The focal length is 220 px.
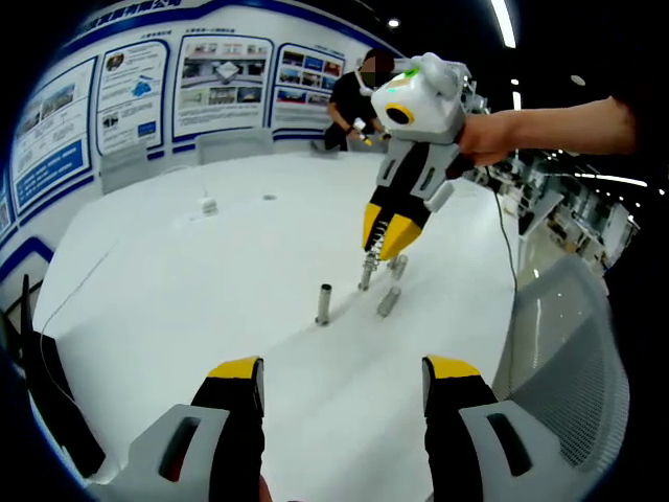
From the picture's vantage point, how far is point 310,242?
40.0 cm

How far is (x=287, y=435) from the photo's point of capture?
0.144 m

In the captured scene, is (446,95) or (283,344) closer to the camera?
(446,95)

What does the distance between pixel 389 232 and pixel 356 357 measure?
5.39 inches

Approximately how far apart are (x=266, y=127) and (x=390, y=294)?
2325mm

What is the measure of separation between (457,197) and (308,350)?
0.965 meters

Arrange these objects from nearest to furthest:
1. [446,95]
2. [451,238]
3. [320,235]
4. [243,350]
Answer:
[446,95] < [243,350] < [320,235] < [451,238]

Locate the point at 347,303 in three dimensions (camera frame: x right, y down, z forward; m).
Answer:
(0.011, 0.063, 0.290)

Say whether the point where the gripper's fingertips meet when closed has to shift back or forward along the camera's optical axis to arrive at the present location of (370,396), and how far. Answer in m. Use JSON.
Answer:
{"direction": "forward", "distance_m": 0.071}

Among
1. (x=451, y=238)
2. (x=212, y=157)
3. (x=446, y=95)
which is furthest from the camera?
(x=212, y=157)

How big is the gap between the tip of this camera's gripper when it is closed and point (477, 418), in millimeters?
80

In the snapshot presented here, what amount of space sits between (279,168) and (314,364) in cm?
79.0

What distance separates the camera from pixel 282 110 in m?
1.960

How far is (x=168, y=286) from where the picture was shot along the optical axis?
0.829 ft

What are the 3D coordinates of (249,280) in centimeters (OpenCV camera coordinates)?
(-12.7, 3.4, 29.5)

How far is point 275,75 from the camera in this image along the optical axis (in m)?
1.636

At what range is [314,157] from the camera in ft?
3.627

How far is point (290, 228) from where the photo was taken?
1.413 feet

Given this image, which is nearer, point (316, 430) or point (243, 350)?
point (316, 430)

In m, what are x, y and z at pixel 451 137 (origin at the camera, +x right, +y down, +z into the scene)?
(0.099, -0.105, 0.158)

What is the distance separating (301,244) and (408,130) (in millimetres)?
269

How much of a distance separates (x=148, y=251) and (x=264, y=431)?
0.369 metres

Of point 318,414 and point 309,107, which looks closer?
point 318,414

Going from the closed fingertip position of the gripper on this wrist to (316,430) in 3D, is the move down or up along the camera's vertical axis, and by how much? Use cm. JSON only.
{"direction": "down", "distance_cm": 9.6}

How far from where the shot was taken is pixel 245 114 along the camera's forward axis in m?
1.709

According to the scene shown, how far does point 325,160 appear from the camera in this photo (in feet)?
3.447

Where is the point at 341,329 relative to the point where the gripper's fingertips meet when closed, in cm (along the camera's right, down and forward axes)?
(-0.1, 2.8, 13.8)
